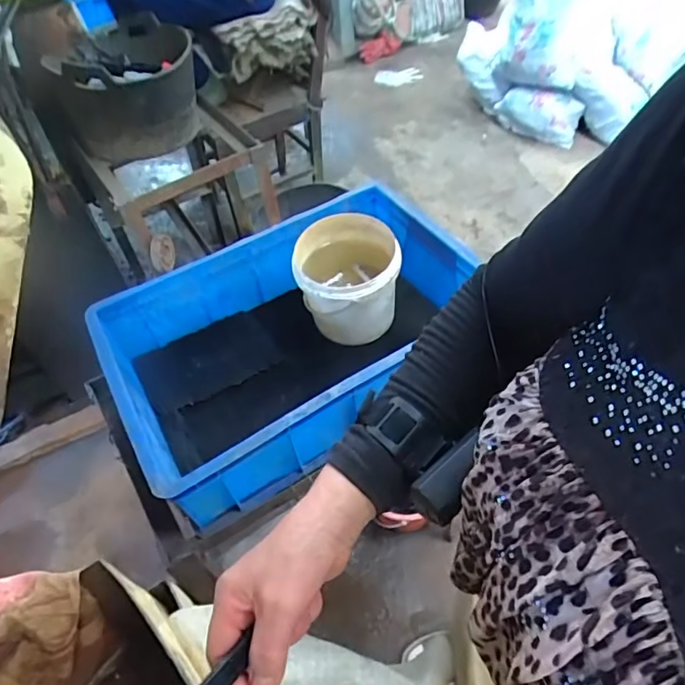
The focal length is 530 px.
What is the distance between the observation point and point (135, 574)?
4.485 feet

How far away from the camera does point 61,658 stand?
44.6cm

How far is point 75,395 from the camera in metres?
1.61

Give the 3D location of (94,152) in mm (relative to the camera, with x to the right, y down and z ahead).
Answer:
(-630, -482, 1339)

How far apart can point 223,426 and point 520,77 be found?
249.7cm

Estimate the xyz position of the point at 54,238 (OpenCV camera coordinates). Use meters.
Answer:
(-0.645, -0.234, 1.184)

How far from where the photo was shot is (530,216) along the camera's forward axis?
2.21 meters

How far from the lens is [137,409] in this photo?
26.51 inches

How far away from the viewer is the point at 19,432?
4.916 feet

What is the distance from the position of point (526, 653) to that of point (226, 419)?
1.930 feet

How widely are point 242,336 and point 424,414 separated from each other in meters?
0.56

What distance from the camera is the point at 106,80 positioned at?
1.14m

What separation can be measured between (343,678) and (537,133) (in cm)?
259.9

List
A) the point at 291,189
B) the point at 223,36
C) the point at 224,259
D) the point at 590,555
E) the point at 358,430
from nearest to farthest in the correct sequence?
the point at 590,555, the point at 358,430, the point at 224,259, the point at 223,36, the point at 291,189

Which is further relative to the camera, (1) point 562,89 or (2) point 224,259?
(1) point 562,89

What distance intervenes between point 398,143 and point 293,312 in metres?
2.04

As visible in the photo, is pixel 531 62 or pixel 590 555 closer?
pixel 590 555

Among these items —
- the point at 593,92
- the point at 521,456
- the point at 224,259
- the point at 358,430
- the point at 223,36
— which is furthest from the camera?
the point at 593,92

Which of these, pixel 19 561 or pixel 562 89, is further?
pixel 562 89

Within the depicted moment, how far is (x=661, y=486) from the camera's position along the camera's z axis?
21.7cm

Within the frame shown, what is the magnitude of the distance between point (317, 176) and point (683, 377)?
6.758 feet

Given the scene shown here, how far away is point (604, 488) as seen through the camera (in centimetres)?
23.5

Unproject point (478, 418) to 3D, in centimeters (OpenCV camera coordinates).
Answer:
(9.5, 5.4, 37.2)
